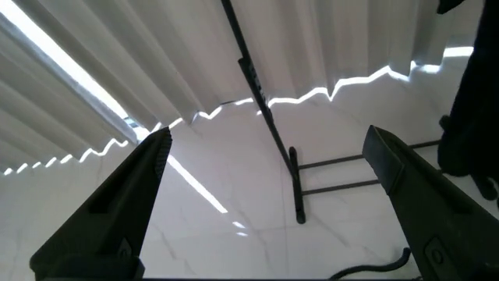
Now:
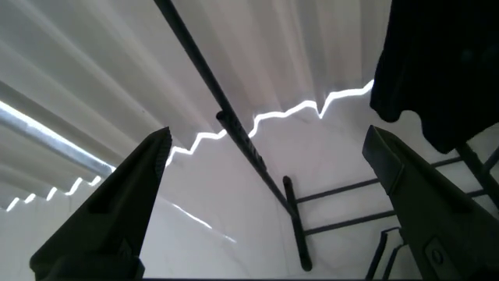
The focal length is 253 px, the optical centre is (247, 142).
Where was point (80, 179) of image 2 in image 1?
[112, 141]
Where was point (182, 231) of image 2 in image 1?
[197, 188]
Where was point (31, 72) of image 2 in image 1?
[89, 37]
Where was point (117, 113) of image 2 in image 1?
[151, 81]
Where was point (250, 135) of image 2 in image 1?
hidden
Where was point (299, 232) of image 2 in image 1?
[298, 193]
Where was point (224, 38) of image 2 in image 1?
[249, 20]
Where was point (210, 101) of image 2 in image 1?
[231, 77]
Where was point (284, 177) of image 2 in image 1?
[291, 147]
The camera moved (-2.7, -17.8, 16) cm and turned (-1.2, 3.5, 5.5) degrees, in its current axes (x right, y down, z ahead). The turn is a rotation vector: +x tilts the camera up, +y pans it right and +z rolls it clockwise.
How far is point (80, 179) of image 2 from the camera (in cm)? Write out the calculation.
Same point in image 1: (112, 141)
Lens distortion: small
With the camera's turn undone = (112, 141) rotated by (1.2, -3.5, -5.5) degrees = (92, 150)
Parallax in y = 150 - 179 = -29 px
Pixels from centre = 150 - 142 = 8 px
Depth = (focal length * move down - pixels from centre * move ahead) / parallax = (253 * (-17.8) - 8 * 16) / (-29) = (-4503.4 - 128) / (-29) = -4631.4 / (-29) = 159.7 cm
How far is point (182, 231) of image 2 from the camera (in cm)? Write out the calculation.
Same point in image 1: (197, 188)
Lens distortion: small
With the camera's turn undone = (197, 188) rotated by (1.2, -3.5, -5.5) degrees = (185, 188)
Parallax in y = 188 - 231 = -43 px
Pixels from centre = 188 - 142 = 46 px
Depth = (focal length * move down - pixels from centre * move ahead) / parallax = (253 * (-17.8) - 46 * 16) / (-43) = (-4503.4 - 736) / (-43) = -5239.4 / (-43) = 121.8 cm
